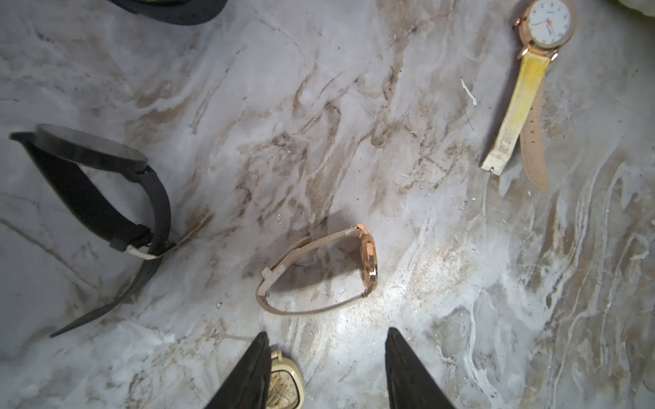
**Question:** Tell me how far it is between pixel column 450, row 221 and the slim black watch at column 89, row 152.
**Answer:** 196 millimetres

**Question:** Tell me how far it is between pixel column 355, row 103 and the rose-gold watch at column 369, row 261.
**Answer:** 90 millimetres

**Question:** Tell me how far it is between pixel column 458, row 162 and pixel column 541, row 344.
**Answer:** 140 millimetres

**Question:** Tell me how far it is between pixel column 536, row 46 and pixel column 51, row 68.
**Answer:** 282 millimetres

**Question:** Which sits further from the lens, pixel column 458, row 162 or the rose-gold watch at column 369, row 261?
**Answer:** Pixel column 458, row 162

